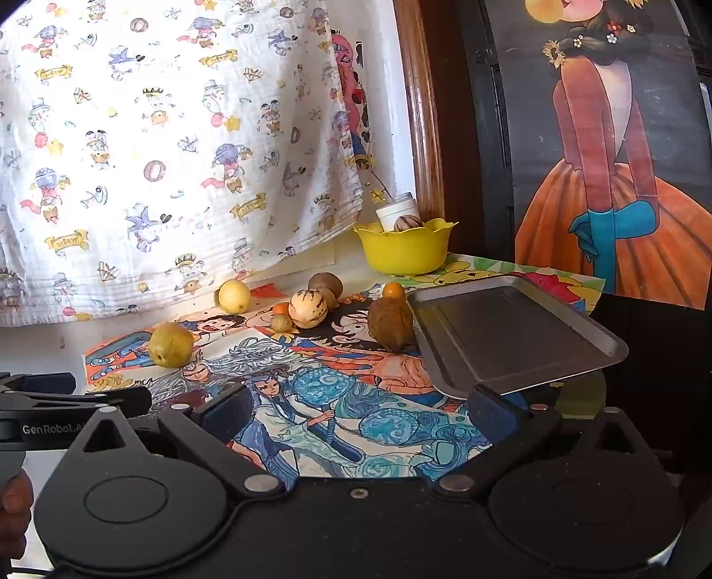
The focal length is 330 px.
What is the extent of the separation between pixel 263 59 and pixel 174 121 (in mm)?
211

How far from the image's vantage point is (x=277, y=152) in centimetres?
53.3

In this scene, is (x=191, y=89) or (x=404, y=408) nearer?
(x=404, y=408)

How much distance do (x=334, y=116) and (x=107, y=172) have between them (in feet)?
1.54

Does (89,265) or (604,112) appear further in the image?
(604,112)

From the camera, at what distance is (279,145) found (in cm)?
53.2

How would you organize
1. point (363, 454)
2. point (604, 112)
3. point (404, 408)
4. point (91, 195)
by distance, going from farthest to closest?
point (604, 112)
point (91, 195)
point (404, 408)
point (363, 454)

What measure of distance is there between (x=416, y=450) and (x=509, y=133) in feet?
2.91

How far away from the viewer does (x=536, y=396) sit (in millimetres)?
243

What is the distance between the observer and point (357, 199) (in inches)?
27.87

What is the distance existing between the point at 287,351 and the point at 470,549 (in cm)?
35.7

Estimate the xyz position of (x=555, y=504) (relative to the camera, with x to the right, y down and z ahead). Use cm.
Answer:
(3.5, 3.5, 4.4)

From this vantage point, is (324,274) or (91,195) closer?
(91,195)

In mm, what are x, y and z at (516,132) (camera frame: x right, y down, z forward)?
(429, -481, 746)

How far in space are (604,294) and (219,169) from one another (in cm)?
93.1

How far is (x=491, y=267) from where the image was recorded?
65.9cm

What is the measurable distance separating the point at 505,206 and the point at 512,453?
926mm

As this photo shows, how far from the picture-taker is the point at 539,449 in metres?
0.07

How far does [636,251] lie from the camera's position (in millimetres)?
620

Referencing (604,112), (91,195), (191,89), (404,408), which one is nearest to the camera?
(404,408)

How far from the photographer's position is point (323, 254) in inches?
27.94

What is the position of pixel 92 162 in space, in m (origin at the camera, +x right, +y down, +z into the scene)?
(-0.391, -0.213, 0.333)

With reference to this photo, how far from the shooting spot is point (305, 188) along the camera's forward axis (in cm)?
62.5
